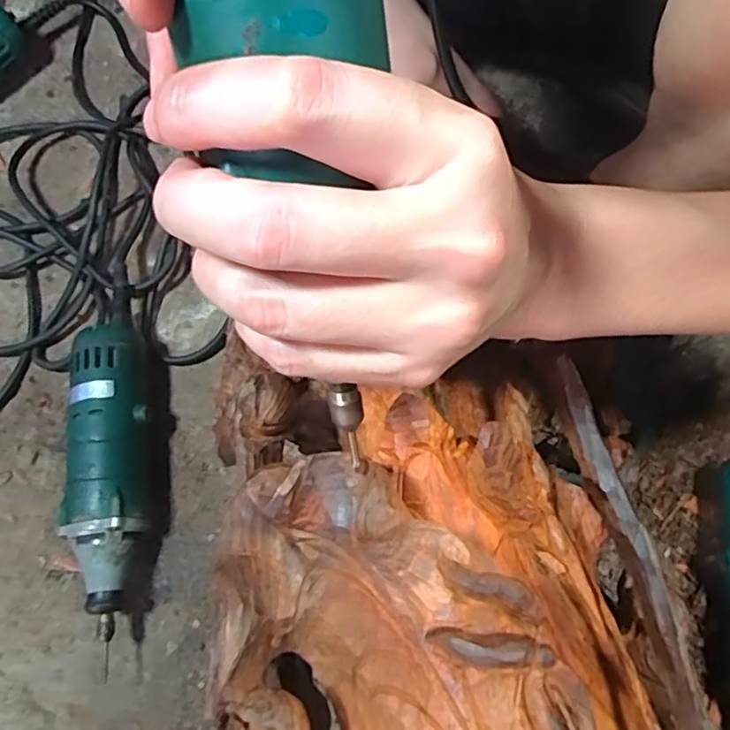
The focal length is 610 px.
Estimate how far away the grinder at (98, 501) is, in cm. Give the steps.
Opposite edges: (107, 323), (105, 680)
Real size ≈ 25.0 cm
Size in pixels = √((107 - 105)² + (680 - 323)²) = 357 px
Distance from the camera = focal length · real size / size in pixels = 610 · 25.0 / 357 = 42.7 cm
